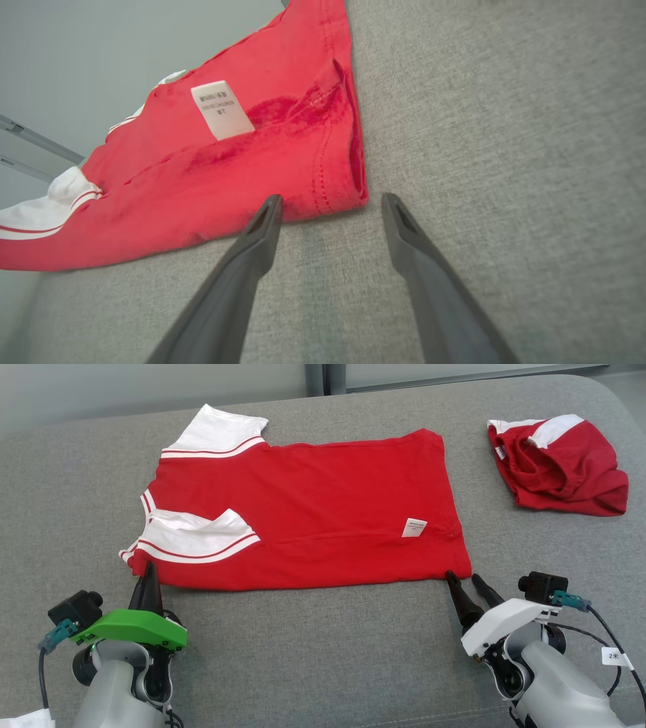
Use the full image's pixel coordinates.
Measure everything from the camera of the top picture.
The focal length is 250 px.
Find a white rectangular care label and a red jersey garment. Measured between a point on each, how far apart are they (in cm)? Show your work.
White rectangular care label: at (222, 108), depth ≈ 13.2 cm
Red jersey garment: at (252, 167), depth ≈ 13.6 cm
Difference in the image plane ≈ 3.4 cm
Depth difference = 13.6 - 13.2 = 0.4 cm
Total distance = sqrt(difference in the image plane^2 + depth difference^2) = sqrt(3.4^2 + 0.4^2) = 3.4 cm
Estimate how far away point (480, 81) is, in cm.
10.3
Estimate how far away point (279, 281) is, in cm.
10.7
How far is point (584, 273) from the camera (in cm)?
6.5
